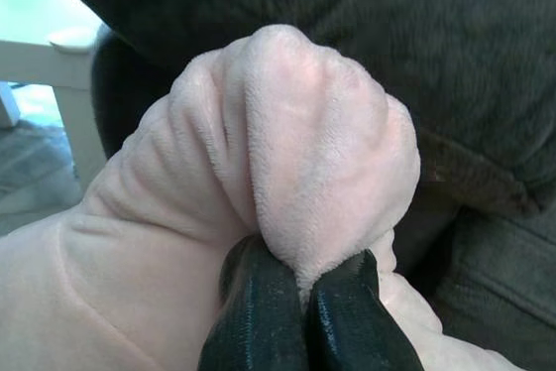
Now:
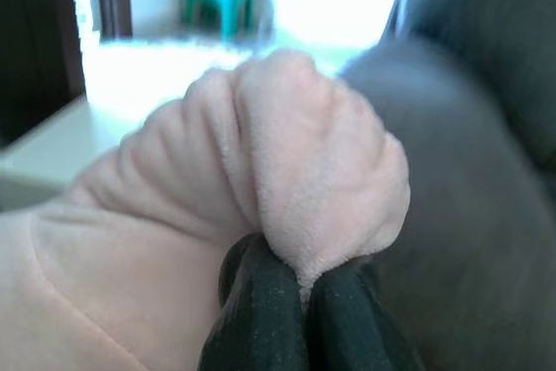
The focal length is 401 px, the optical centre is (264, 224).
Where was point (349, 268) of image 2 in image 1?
on the gripper
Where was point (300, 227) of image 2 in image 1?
moved
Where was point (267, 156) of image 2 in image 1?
moved
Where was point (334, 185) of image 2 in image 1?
moved
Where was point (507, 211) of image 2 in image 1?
out of view
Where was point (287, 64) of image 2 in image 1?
moved
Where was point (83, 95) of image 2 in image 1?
out of view
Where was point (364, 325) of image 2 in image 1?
on the gripper
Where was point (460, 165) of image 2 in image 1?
out of view
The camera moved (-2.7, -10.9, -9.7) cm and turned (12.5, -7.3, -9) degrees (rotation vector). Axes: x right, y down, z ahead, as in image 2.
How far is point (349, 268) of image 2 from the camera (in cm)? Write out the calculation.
In image 1: it moves with the camera, so can't triangulate
Depth by eye ≈ 7.3 cm
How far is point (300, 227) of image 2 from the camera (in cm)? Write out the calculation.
In image 1: it moved, so can't triangulate
Depth by eye ≈ 7.6 cm
